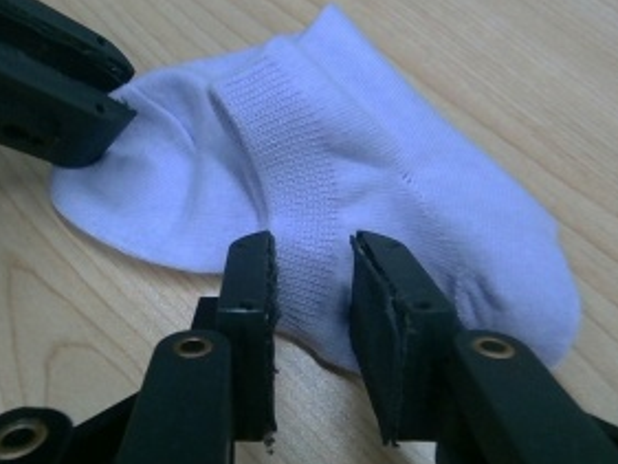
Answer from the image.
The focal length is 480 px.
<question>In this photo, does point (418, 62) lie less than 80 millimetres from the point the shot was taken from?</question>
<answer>No</answer>
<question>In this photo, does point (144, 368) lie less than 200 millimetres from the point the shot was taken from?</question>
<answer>Yes</answer>
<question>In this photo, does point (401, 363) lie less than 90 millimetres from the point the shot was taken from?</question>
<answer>Yes</answer>
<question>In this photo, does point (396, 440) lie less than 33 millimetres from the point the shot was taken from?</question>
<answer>No</answer>
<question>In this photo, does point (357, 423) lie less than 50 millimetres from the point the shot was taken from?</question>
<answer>No</answer>
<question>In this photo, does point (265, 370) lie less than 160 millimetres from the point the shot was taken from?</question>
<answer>Yes</answer>
